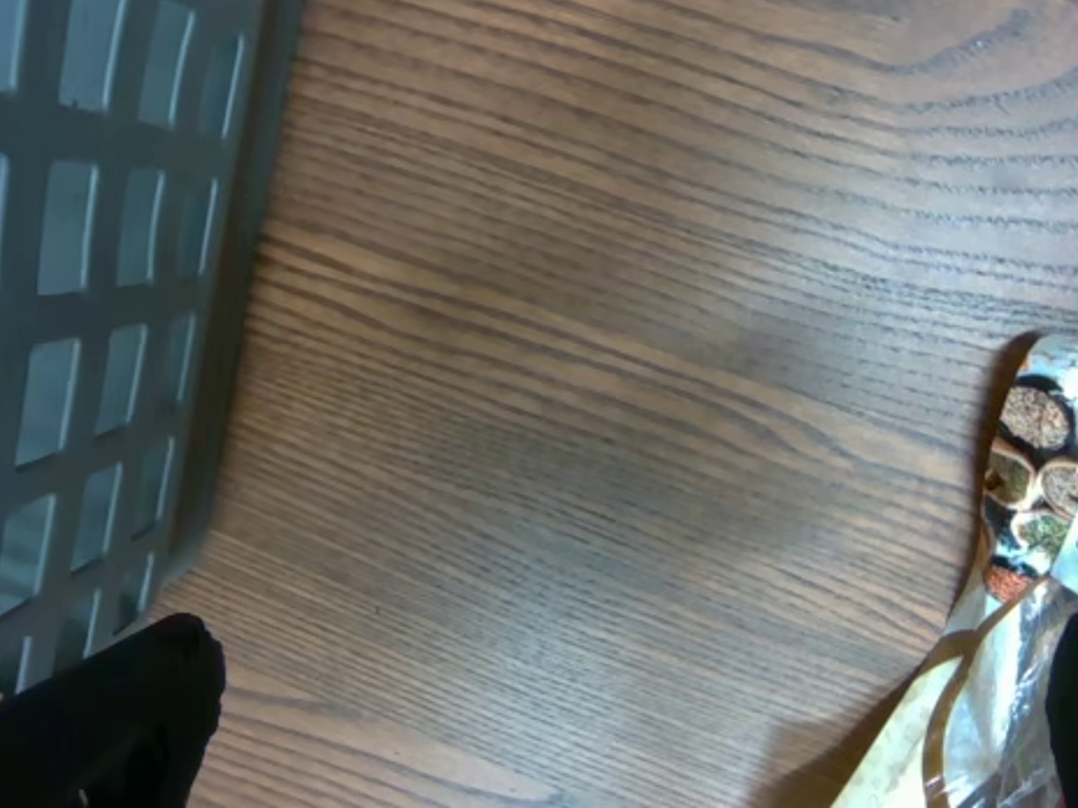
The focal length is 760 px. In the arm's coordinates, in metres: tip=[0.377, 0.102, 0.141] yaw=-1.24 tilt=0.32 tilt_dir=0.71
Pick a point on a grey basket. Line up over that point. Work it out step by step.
Grey basket: at (61, 80)
Going straight down, the gripper lands at: (674, 428)
Error right in the picture ≈ -0.108 m
Error up in the picture ≈ 0.083 m
Picture right, in the arm's axes = (cos(yaw), sin(yaw)) = (cos(-1.24), sin(-1.24)) = (0.325, -0.946)
Picture up, in the arm's axes = (-sin(yaw), cos(yaw)) = (0.946, 0.325)
Move = error right · picture right + error up · picture up = -0.108 · (0.325, -0.946) + 0.083 · (0.946, 0.325) = (0.043, 0.129) m
New position = tip + move = (0.377, 0.102) + (0.043, 0.129) = (0.420, 0.231) m
Distance to move = √(0.043² + 0.129²) = 0.136 m
Lined up to begin with (within 0.02 m)? 0.136 ≥ 0.02, so no
